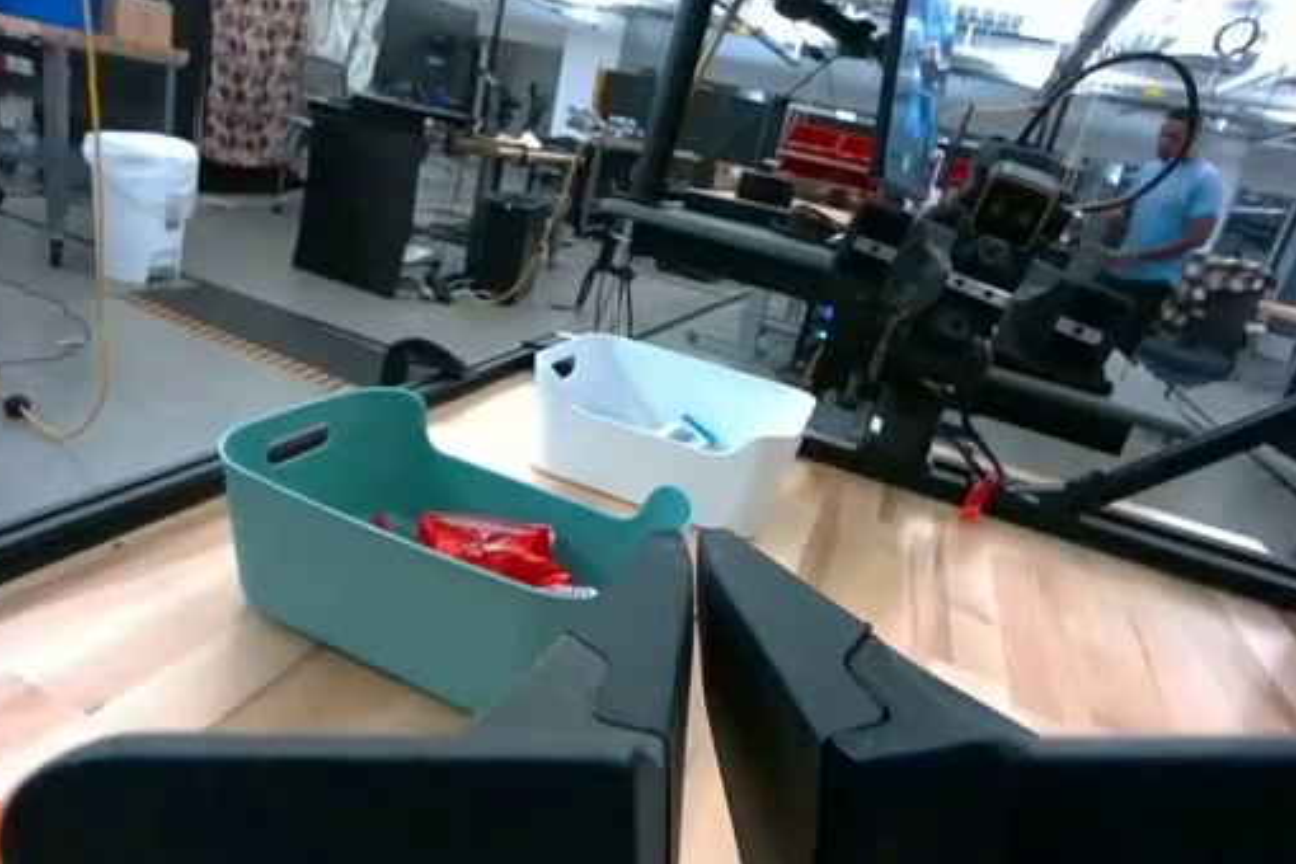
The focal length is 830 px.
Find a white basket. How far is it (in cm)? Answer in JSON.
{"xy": [616, 387], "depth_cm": 69.6}
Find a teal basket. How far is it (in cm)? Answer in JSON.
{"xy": [334, 463], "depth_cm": 44.3}
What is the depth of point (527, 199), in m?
4.769
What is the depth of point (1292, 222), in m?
4.245
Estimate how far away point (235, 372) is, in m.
2.960
